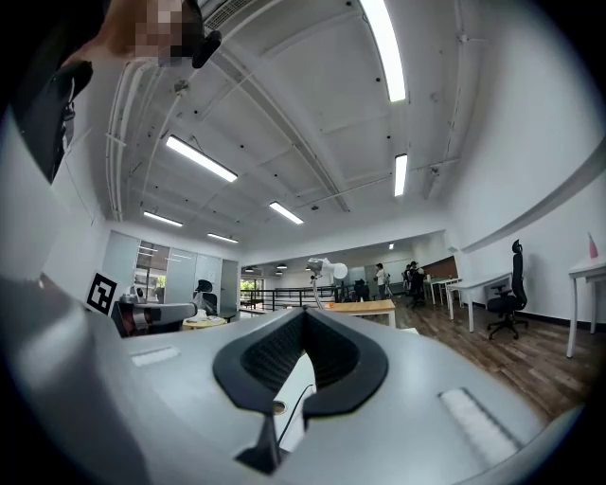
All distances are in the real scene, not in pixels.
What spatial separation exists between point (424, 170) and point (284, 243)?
15.649 feet

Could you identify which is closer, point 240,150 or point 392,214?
point 240,150

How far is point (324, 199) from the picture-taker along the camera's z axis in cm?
305.3

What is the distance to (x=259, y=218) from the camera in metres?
5.053

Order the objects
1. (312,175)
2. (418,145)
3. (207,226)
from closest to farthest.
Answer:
(418,145) < (312,175) < (207,226)

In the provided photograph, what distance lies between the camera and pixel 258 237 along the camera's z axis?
5.996 meters

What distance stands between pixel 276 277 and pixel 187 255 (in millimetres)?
3497

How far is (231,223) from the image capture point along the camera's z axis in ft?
17.144

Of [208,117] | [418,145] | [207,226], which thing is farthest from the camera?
[207,226]

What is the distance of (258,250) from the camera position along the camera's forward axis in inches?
229.67

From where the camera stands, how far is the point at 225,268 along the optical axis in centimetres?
531.8

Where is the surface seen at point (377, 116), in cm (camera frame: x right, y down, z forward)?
(108.2, -185.6, 168.5)

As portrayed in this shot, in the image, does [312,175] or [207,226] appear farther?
[207,226]

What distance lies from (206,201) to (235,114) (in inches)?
120.14

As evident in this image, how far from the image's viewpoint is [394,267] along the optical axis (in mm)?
4832

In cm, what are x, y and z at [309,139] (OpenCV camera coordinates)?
(3.0, -163.8, 213.6)

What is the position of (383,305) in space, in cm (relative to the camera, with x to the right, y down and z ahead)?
(106.0, 96.5, 175.0)

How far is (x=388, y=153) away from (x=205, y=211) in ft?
18.433

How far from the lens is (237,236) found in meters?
5.938

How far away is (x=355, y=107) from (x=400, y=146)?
117.0 cm

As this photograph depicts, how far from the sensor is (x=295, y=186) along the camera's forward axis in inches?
139.01

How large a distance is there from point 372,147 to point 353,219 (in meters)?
2.254
